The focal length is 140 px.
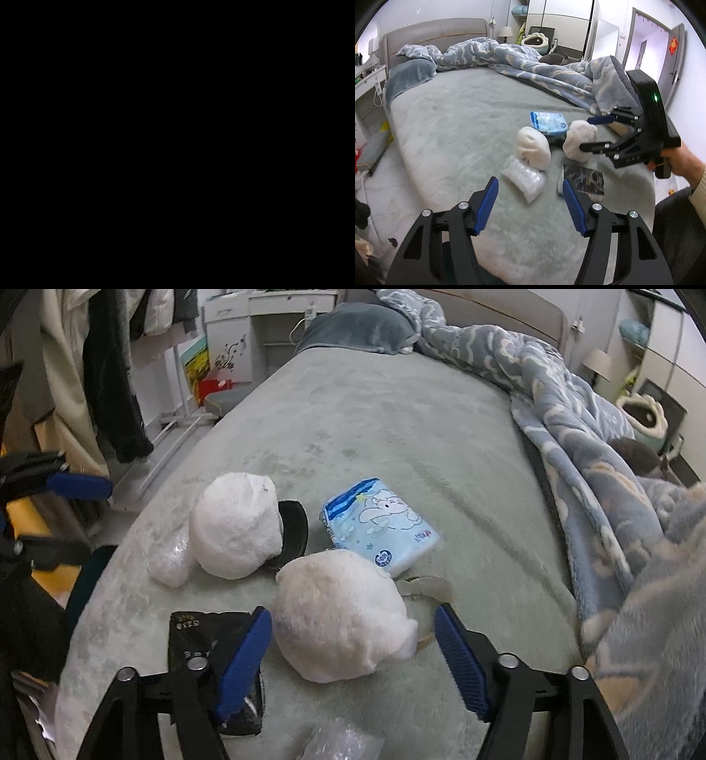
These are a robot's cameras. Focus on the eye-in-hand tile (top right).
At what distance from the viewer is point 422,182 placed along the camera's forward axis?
0.617 feet

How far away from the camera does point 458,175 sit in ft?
0.65

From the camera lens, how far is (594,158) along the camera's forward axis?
0.834 feet

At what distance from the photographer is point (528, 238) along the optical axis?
14.1 cm

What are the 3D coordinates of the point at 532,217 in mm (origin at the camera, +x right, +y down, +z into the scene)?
(4, 96, 162)

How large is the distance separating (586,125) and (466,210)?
0.708 feet

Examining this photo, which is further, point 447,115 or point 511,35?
point 511,35

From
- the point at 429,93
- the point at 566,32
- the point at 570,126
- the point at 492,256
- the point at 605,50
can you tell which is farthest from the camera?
the point at 605,50

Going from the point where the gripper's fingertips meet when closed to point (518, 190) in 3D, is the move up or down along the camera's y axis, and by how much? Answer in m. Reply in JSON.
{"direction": "down", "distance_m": 0.031}

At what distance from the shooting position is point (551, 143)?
25.7 cm

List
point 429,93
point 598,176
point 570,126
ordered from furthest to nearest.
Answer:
point 429,93 → point 570,126 → point 598,176

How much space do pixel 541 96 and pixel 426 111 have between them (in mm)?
395

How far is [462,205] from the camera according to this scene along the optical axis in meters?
0.07

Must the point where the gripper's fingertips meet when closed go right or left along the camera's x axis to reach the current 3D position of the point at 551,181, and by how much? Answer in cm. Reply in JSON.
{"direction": "right", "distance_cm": 3.4}

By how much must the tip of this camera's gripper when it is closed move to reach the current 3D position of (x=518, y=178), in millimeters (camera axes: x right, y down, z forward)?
(-14, 10, 46)

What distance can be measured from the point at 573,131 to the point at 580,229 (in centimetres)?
17.3

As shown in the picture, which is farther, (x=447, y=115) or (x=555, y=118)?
(x=447, y=115)

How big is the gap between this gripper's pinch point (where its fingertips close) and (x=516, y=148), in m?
0.07

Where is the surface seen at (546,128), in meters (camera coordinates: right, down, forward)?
(0.034, -0.032, 0.265)

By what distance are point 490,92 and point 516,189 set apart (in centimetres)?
38.0

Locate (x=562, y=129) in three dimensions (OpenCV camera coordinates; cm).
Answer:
(6.6, -3.1, 26.6)

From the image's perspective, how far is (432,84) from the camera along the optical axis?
523 millimetres

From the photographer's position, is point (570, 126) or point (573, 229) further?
point (570, 126)

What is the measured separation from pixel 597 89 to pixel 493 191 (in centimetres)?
42.4

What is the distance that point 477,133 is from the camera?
0.894 ft

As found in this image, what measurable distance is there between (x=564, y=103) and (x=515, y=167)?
32.9 cm

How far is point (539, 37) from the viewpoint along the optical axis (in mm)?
1489
